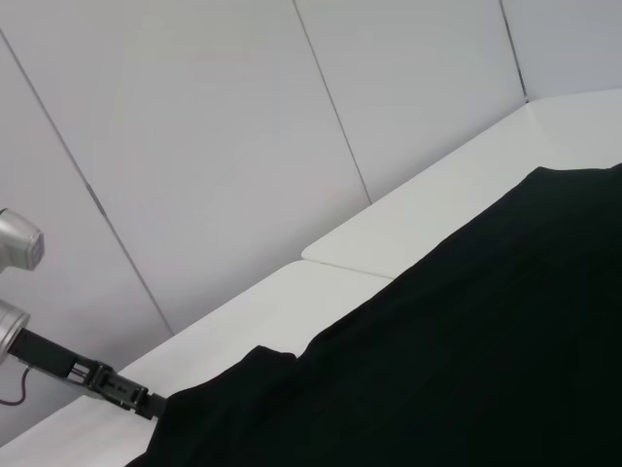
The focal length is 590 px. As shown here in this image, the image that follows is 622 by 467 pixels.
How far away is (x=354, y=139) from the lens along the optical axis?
958 mm

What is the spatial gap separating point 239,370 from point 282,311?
4.55 inches

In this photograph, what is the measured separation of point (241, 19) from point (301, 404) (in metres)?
0.560

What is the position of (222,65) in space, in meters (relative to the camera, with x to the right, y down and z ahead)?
(-0.133, -0.238, 0.830)

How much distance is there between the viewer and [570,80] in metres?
1.028

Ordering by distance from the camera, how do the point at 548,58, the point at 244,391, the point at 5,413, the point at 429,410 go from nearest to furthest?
the point at 429,410 → the point at 244,391 → the point at 5,413 → the point at 548,58

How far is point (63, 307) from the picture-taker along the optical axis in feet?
2.500

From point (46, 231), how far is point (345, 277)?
14.98 inches

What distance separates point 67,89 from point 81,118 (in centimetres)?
3.8

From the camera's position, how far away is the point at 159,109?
79.6 cm

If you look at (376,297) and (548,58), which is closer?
(376,297)

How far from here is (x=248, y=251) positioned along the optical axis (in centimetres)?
88.4

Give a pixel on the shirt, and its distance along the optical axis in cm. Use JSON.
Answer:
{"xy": [467, 341], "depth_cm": 50.7}

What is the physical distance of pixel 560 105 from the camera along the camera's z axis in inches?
40.15

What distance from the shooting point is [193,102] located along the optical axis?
0.817 meters

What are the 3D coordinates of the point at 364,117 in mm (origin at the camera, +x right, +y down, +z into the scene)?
(78, -193, 961)

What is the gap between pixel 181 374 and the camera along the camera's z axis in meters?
0.674

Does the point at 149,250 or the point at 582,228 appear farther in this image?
the point at 149,250
